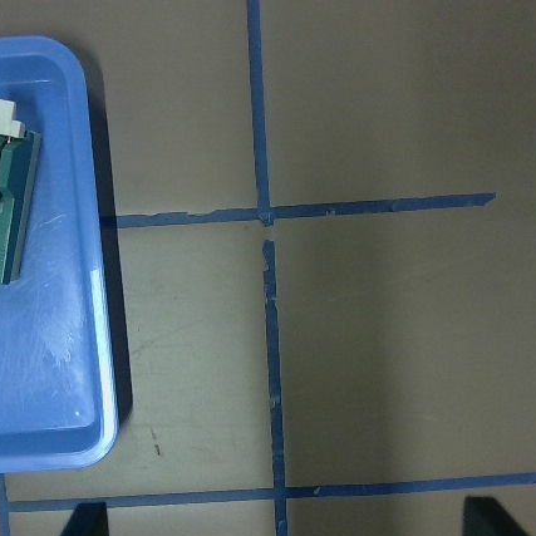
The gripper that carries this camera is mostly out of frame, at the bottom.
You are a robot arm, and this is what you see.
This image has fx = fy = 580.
Side offset from my fingertips to the blue tray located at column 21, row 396? Answer in a sentence. Seen from the wrist camera, the blue tray is offset from the fingertips by 19.4 cm left.
If we only count the gripper's forward direction, how far is the blue tray from the fingertips? Answer in a sentence. Measured along the approach axis, the fingertips are short of the blue tray by 32.1 cm.
